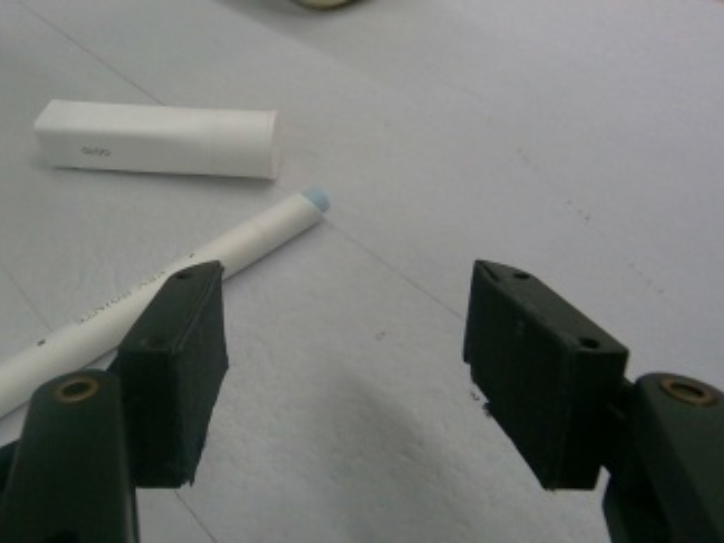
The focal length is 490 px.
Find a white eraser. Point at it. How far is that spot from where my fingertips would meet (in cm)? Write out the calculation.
Where the fingertips would meet: pixel (341, 299), depth ≈ 11.2 cm
White eraser: pixel (98, 136), depth ≈ 17.5 cm
Ahead = object depth - fingertip depth = 17.5 - 11.2 = 6.3 cm
Right of the fingertips ≈ -8.2 cm
Down from the fingertips ≈ -5.4 cm
Straight-line distance = √(ahead² + right² + down²) = √(6.3² + (-8.2)² + (-5.4)²) = 11.7 cm
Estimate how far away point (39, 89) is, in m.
0.225
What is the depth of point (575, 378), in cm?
6.7
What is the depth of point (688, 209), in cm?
18.5
